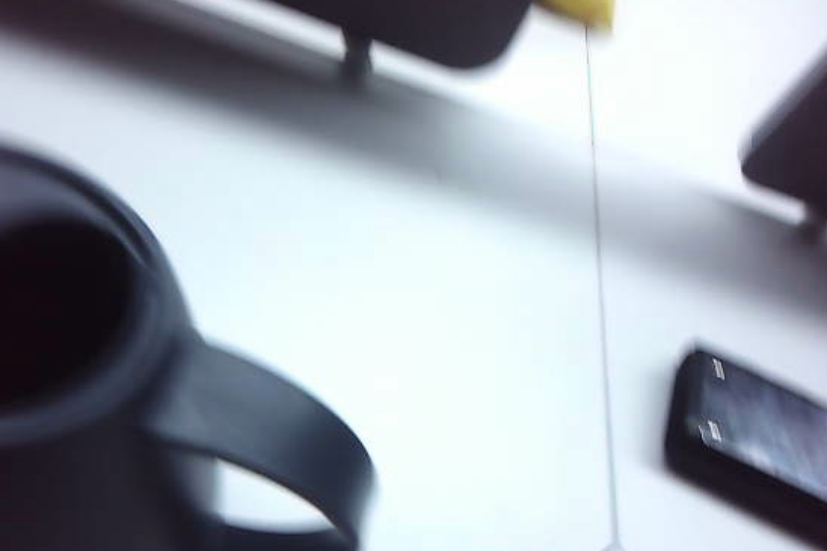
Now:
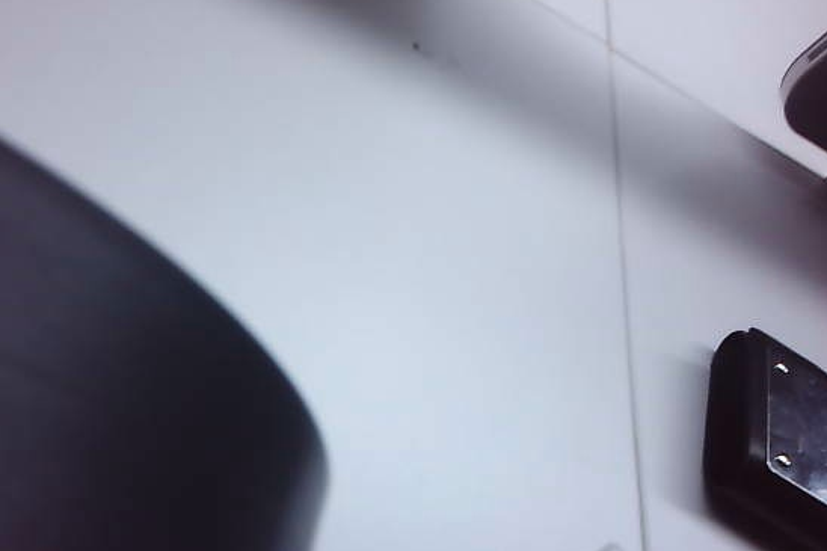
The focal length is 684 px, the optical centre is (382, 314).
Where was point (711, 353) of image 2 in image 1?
[671, 363]
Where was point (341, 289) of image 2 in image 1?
[400, 338]
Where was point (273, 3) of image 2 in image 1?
[344, 160]
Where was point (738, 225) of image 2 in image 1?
[704, 268]
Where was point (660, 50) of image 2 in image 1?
[638, 139]
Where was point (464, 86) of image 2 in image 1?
[478, 194]
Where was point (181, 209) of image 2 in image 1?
[301, 298]
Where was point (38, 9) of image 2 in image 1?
[209, 190]
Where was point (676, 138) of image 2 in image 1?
[651, 207]
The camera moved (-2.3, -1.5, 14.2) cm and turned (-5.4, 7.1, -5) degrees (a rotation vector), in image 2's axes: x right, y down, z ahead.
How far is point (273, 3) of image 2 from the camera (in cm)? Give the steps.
In image 1: (344, 160)
Lens distortion: small
Without the rotation = (344, 160) rotated by (5.4, -7.1, 5) degrees = (273, 81)
Disparity in y = 81 − 3 = 78 px
Pixels from centre = 81 − 314 = -233 px
Depth = (focal length × move down − pixels from centre × move ahead) / disparity = (684 × (-1.5) − (-233) × 14.2) / 78 = (-1026 − (-3308.6)) / 78 = 2282.6 / 78 = 29.3 cm
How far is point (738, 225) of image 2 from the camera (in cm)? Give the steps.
In image 1: (704, 268)
Lens distortion: small
Without the rotation = (704, 268) rotated by (5.4, -7.1, 5) degrees = (613, 230)
Disparity in x = 613 − 738 = -125 px
Pixels from centre = 613 − 382 = 231 px
Depth = (focal length × move right − pixels from centre × move ahead) / disparity = (684 × (-2.3) − 231 × 14.2) / (-125) = (-1573.2 − 3280.2) / (-125) = -4853.4 / (-125) = 38.8 cm
